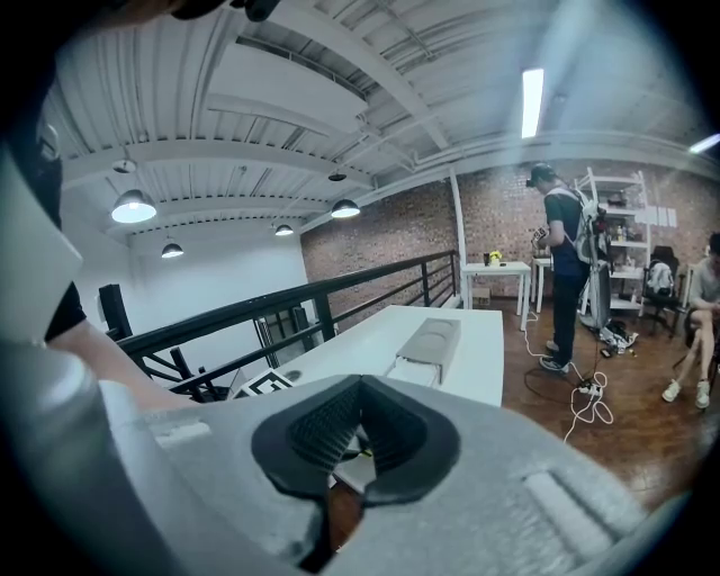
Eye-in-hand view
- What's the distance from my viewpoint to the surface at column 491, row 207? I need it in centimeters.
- 223 centimeters
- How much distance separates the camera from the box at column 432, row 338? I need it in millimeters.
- 428 millimeters
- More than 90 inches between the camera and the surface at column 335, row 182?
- Yes
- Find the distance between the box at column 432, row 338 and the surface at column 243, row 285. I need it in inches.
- 208 inches
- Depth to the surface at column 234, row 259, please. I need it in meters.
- 4.08 meters
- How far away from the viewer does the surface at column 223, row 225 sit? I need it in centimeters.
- 375 centimeters
